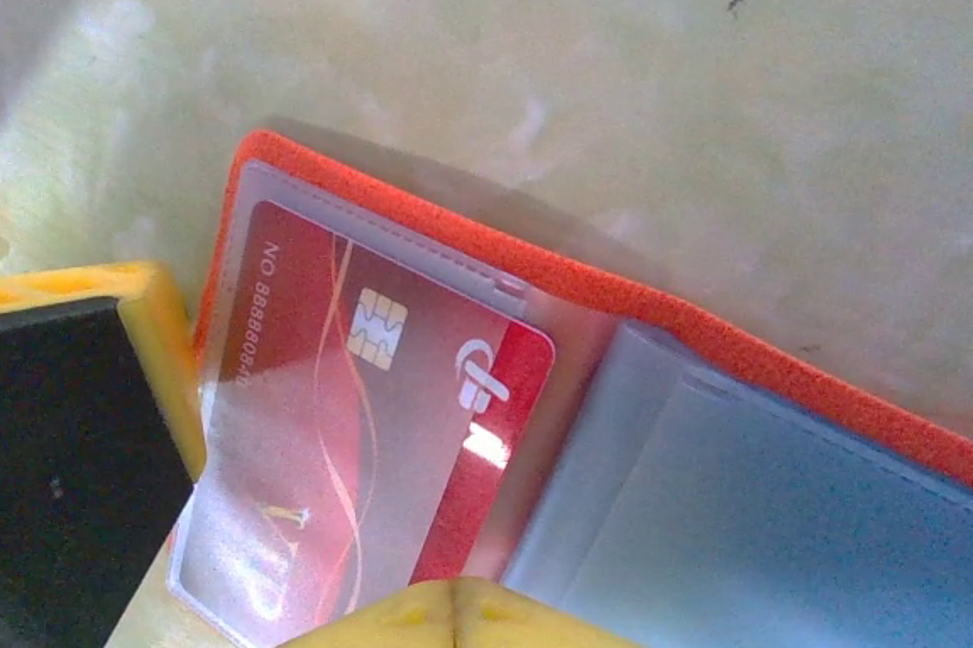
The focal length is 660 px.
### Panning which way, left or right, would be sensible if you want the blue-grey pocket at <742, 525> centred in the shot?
right

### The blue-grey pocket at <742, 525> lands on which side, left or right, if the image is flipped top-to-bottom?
right

